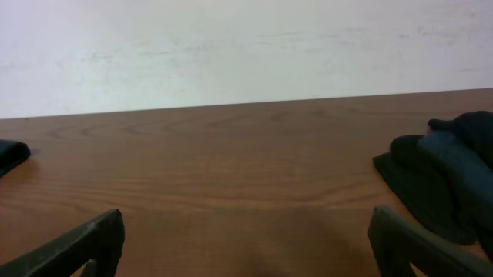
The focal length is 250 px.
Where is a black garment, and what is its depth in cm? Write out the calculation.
Pixel: (410, 168)
Edges: (392, 143), (467, 243)
Size in pixels = √((467 − 392)² + (243 − 143)²) = 125 px
Physical size ≈ 16.3 cm
Distance = focal length × physical size / size in pixels = 250 × 16.3 / 125 = 32.6 cm
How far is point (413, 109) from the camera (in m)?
0.49
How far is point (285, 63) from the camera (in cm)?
54.1
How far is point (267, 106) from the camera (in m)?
0.57
